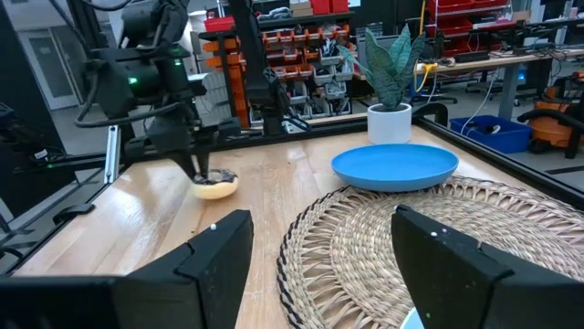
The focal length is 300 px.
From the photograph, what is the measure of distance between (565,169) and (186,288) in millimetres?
2952

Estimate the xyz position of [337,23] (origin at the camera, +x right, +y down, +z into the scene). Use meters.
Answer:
(0.317, -1.042, 2.147)

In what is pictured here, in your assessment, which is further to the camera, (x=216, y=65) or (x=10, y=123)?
(x=216, y=65)

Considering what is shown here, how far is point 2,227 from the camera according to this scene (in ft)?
7.533

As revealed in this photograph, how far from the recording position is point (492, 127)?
8.534 feet

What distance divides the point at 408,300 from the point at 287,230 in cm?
17.6

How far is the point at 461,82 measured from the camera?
14.715 feet

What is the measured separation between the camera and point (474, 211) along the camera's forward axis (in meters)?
0.381

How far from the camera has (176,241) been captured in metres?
0.402

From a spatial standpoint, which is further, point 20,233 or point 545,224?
point 20,233

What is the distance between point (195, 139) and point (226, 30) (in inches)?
87.91

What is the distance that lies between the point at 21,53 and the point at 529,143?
4454 mm

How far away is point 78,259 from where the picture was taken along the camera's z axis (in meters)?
0.389

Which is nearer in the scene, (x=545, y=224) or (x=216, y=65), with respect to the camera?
(x=545, y=224)

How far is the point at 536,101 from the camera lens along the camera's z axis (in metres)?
2.511

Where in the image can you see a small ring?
(214, 185)

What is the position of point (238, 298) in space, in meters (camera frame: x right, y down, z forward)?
(-0.016, 0.038, 0.086)

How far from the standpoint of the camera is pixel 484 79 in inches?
164.69
